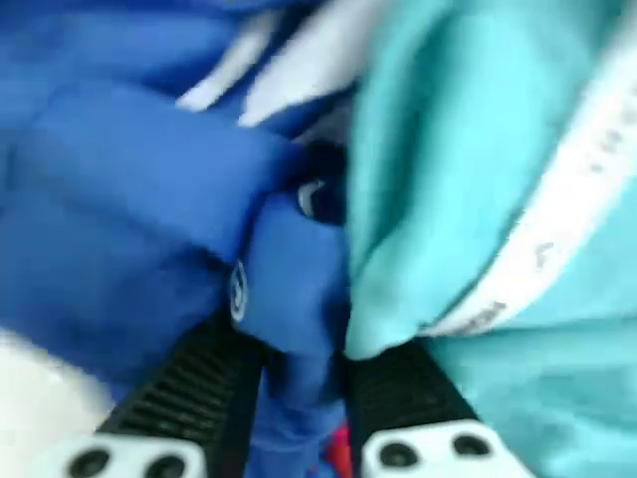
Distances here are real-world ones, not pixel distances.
the spot at (x=462, y=442) / the spot at (x=89, y=425) distance: 0.145 metres.
depth to the spot at (x=403, y=396): 0.089 metres.
the spot at (x=458, y=429) depth estimate: 0.077 metres.
less depth (the spot at (x=3, y=431) vs the spot at (x=210, y=388)): The spot at (x=210, y=388).
